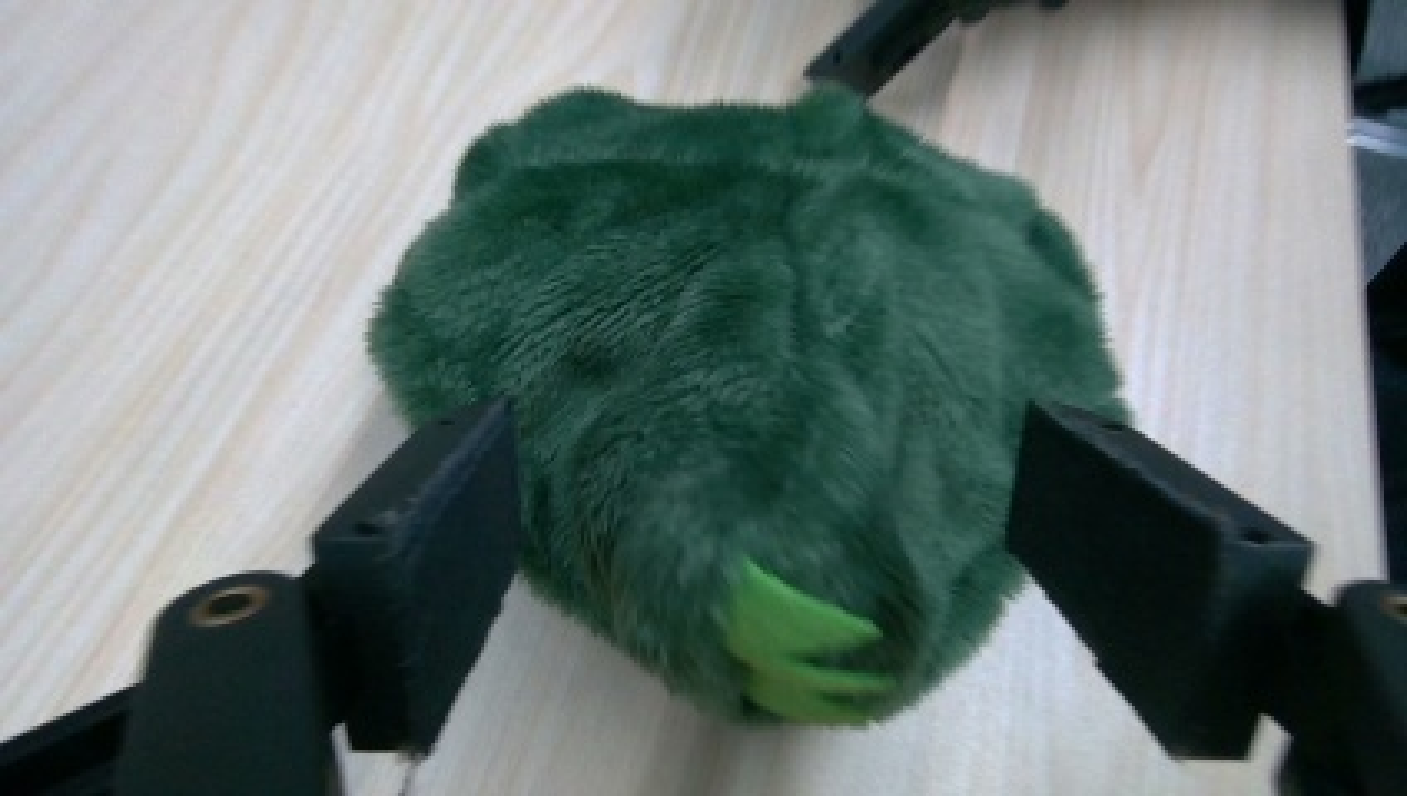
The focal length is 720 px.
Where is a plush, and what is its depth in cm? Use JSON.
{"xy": [768, 306], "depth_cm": 12.6}
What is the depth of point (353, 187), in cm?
21.7
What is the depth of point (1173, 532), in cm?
7.2
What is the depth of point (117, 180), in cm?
21.6
